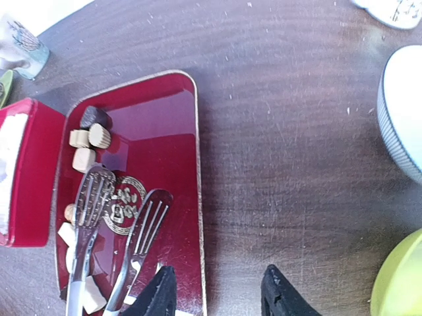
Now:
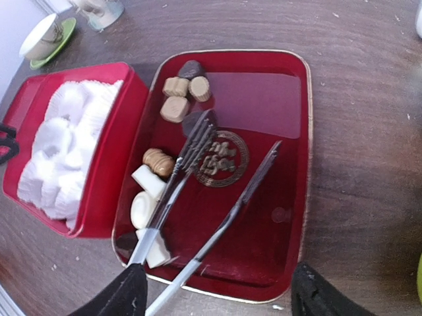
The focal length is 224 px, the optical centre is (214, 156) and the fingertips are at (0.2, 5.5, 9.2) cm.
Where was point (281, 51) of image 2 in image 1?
[170, 72]
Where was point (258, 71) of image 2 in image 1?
[155, 99]
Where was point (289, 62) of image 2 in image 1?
[179, 82]
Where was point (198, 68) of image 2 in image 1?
[95, 114]
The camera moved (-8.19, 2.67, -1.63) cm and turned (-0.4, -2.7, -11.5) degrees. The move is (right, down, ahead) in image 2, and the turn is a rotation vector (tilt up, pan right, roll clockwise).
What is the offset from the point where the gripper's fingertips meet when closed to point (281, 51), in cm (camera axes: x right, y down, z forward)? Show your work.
Same point in image 1: (170, 72)
Lens distortion: too large to triangulate
Depth ≈ 20.8 cm
Right of the camera ≈ 7.0 cm
Down from the camera ≈ -10.9 cm
From the fingertips = (right, down, depth) - fingertips = (7.0, -10.9, 20.8) - (0.2, 5.5, 9.2) = (6.8, -16.4, 11.6) cm
Would closing now pinch that exact spot? no
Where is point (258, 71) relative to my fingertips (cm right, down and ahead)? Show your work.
Same point in image 1: (155, 99)
Lens distortion: small
Without the rotation = (155, 99) rotated by (0.4, 2.7, 11.5) degrees = (179, 88)
Disparity in x = 179 - 258 = -79 px
Pixels from centre = 179 - 214 = -35 px
Depth = (focal length * move right - pixels from centre * move ahead) / disparity = (224 * (-8.19) - (-35) * (-1.63)) / (-79) = (-1834.56 - 57.05) / (-79) = -1891.61 / (-79) = 23.9 cm
Right of the camera ≈ 5.1 cm
Down from the camera ≈ -9.7 cm
From the fingertips = (right, down, depth) - fingertips = (5.1, -9.7, 23.9) - (0.2, 5.5, 9.2) = (4.9, -15.2, 14.7) cm
Would closing now pinch that exact spot? no
